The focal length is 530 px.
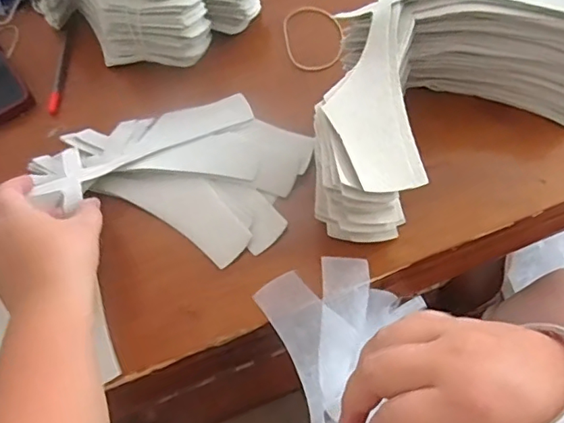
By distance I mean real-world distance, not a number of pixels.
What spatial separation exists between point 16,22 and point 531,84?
1.855 feet

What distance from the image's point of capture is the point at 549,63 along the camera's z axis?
46.8 centimetres

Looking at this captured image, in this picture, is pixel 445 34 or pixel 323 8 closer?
pixel 445 34

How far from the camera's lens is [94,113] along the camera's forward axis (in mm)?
558

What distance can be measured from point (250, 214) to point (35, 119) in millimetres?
266

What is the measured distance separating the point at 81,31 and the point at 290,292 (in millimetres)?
405

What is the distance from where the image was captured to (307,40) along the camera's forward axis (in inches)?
22.68

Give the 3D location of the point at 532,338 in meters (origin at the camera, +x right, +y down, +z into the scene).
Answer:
(0.124, 0.063, 0.257)

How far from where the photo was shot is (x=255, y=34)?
0.60m

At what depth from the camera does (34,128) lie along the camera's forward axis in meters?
0.56

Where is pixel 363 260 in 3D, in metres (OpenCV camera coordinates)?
(0.069, 0.042, 0.449)

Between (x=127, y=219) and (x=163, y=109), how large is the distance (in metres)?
0.14

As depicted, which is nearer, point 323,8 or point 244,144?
point 244,144

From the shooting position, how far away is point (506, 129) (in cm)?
50.4

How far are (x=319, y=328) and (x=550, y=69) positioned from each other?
310 mm

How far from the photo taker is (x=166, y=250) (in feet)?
1.55

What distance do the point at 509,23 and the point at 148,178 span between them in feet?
1.16

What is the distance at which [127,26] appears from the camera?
527 millimetres

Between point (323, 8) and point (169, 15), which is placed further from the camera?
point (323, 8)

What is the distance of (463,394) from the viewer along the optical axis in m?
0.22

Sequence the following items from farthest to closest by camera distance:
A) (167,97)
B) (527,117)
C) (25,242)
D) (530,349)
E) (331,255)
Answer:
1. (167,97)
2. (527,117)
3. (331,255)
4. (25,242)
5. (530,349)

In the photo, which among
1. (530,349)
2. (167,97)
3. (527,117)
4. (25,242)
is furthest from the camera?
(167,97)

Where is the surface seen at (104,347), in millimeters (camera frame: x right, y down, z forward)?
(-142, 109, 427)
